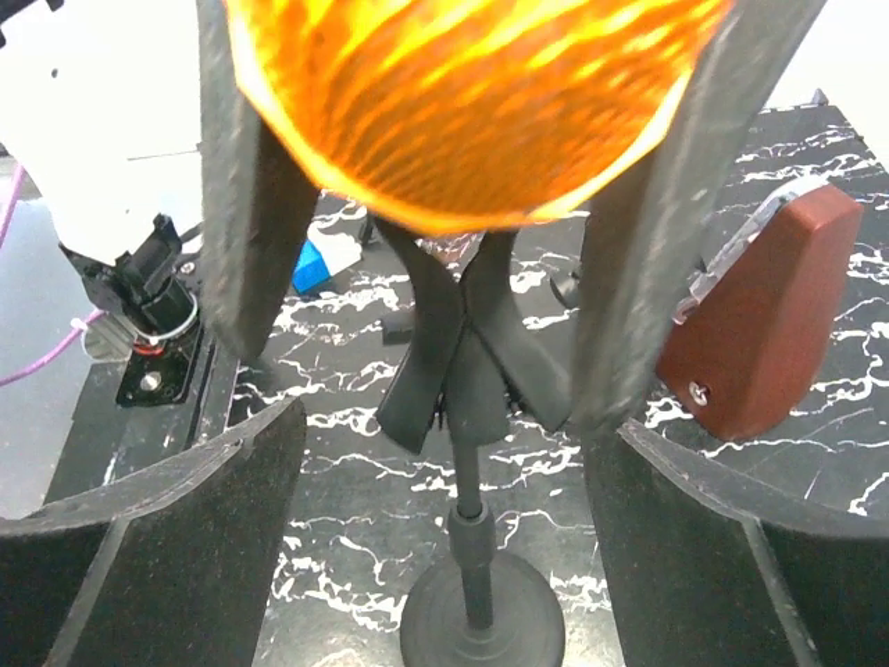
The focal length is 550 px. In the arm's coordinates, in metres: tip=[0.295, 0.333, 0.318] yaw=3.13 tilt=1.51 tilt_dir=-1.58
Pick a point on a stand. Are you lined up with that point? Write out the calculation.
Stand: at (481, 626)
Spot straight below the gripper: (439, 411)
Error right in the image ≈ 0.001 m
Error up in the image ≈ -0.007 m
Image right, in the arm's axes = (cos(yaw), sin(yaw)) = (cos(3.13), sin(3.13)) = (-1.000, 0.012)
Image up, in the arm's axes = (-sin(yaw), cos(yaw)) = (-0.012, -1.000)
Move = error right × image right + error up × image up = 0.001 × (-1.000, 0.012) + (-0.007) × (-0.012, -1.000) = (-0.001, 0.007) m
Goal = tip + move = (0.295, 0.333) + (-0.001, 0.007) = (0.294, 0.340) m
Length of the move = √((-0.001)² + 0.007²) = 0.007 m
Lined up (within 0.02 m)? 0.007 < 0.02, so yes
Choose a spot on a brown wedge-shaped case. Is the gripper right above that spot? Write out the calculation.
Brown wedge-shaped case: at (760, 311)
Spot straight below the gripper: (439, 411)
Error right in the image ≈ 0.195 m
Error up in the image ≈ 0.155 m
Image right, in the arm's axes = (cos(yaw), sin(yaw)) = (cos(3.13), sin(3.13)) = (-1.000, 0.012)
Image up, in the arm's axes = (-sin(yaw), cos(yaw)) = (-0.012, -1.000)
Move = error right × image right + error up × image up = 0.195 × (-1.000, 0.012) + 0.155 × (-0.012, -1.000) = (-0.197, -0.153) m
Goal = tip + move = (0.295, 0.333) + (-0.197, -0.153) = (0.098, 0.180) m
Length of the move = √((-0.197)² + (-0.153)²) = 0.249 m
Lined up (within 0.02 m)? 0.249 ≥ 0.02, so no
